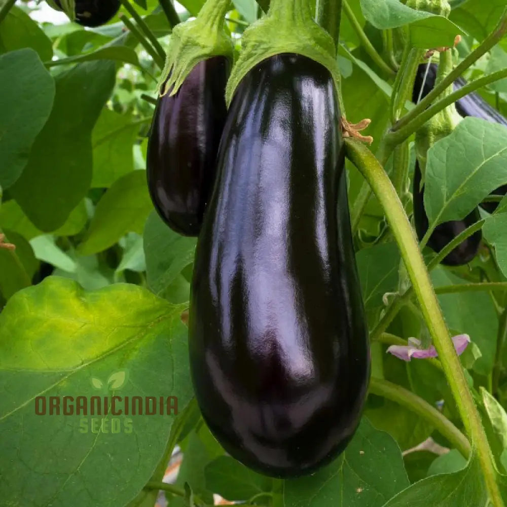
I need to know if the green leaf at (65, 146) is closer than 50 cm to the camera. No.
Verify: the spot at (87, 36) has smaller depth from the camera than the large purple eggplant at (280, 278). No.
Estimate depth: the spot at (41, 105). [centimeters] 58.5 cm.
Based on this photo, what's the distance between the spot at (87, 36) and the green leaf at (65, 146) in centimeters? 22.9 cm.
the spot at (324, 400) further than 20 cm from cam Yes.
